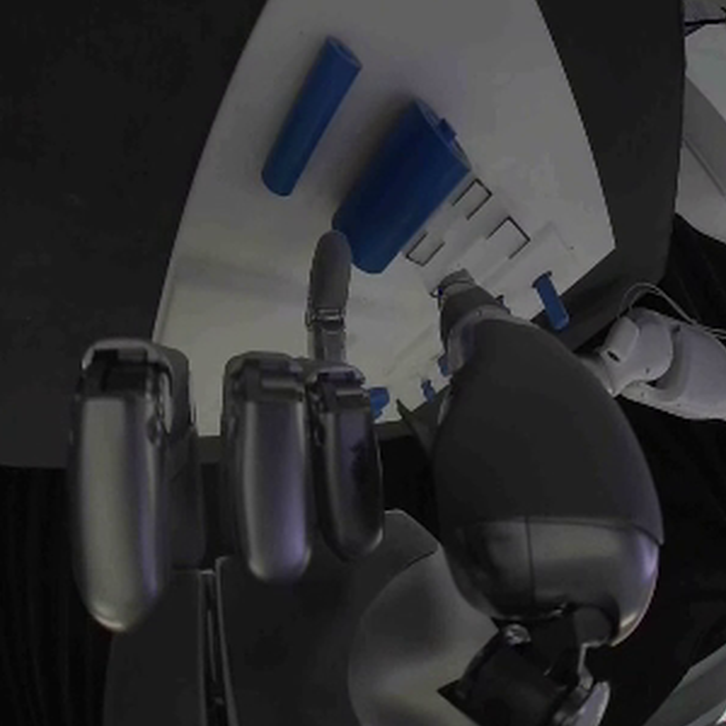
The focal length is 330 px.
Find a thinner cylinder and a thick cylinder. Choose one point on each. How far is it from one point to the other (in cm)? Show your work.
Thinner cylinder: at (310, 119), depth ≈ 10.1 cm
Thick cylinder: at (402, 187), depth ≈ 12.3 cm
Difference in the image plane ≈ 3.5 cm
Depth difference = 12.3 - 10.1 = 2.2 cm
Straight-line distance = √(difference in the image plane² + depth difference²) = √(3.5² + 2.2²) = 4.1 cm
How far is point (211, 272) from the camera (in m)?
0.15
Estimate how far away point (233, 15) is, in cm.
8.0
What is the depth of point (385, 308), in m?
0.24
